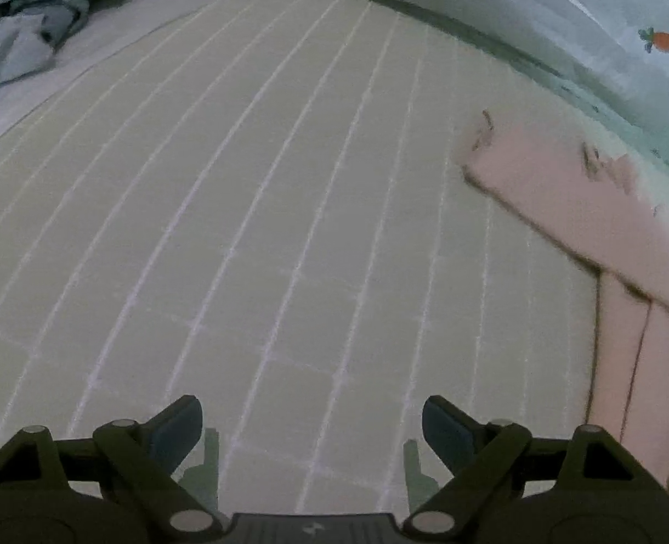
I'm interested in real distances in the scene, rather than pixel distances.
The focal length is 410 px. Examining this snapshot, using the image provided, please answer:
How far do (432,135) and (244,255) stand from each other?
18.4 centimetres

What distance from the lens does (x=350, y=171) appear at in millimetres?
260

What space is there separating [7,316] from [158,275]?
0.088m

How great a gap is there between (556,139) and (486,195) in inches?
6.70

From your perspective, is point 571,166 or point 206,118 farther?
point 571,166

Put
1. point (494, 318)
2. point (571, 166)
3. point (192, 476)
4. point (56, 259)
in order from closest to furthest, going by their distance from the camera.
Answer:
point (192, 476) → point (56, 259) → point (494, 318) → point (571, 166)

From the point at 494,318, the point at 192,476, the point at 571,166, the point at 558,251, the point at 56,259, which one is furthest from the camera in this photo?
the point at 571,166

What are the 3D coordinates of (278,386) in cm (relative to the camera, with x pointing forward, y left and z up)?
(18.2, 2.6, -5.3)

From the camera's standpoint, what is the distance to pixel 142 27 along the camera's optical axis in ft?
1.004

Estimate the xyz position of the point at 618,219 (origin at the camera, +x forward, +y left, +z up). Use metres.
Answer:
(0.316, -0.271, 0.054)

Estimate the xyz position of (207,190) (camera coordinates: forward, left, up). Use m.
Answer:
(0.226, 0.073, 0.048)

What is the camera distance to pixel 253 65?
0.299 metres

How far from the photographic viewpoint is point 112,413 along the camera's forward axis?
0.155 meters

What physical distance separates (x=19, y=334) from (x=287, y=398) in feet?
0.465

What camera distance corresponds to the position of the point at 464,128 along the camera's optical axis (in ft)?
1.056

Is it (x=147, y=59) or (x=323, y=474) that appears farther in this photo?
(x=147, y=59)

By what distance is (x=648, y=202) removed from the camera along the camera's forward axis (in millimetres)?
378

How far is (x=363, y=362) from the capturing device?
0.649ft

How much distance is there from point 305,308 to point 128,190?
12.6cm

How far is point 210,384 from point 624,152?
0.550 m

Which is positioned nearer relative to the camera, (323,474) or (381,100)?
(323,474)

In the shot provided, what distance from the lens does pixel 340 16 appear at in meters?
0.383

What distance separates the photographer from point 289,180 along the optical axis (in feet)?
0.800
